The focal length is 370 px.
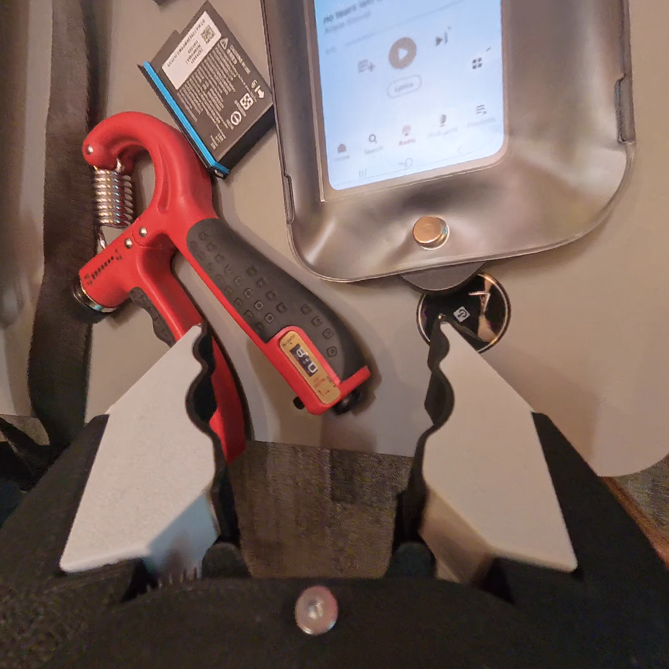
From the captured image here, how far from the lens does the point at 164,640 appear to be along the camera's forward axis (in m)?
0.043

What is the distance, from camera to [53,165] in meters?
0.179

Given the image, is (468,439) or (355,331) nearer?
(468,439)

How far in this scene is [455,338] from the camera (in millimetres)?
120

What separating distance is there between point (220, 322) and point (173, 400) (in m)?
0.085

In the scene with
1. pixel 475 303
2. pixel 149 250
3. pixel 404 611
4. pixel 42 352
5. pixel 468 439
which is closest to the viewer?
pixel 404 611

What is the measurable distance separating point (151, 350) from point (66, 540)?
14.1cm

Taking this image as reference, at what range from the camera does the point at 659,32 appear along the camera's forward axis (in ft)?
0.382

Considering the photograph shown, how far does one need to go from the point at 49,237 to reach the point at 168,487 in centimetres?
18.1

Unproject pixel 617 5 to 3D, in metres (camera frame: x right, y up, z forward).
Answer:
(0.074, 0.085, 0.104)

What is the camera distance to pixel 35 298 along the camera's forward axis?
0.205m

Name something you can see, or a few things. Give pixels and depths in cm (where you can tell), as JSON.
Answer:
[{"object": "round black disc", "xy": [482, 313], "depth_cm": 13.8}, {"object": "clear pouch", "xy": [452, 110]}]

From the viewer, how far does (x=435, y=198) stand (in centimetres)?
12.1

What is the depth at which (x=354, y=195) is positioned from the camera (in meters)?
0.129

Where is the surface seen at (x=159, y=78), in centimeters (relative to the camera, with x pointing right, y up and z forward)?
(-7.1, 10.3, 15.3)

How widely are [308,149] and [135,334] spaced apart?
12.8 centimetres

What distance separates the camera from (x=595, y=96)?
10.7 centimetres

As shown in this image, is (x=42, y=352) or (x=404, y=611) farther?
(x=42, y=352)
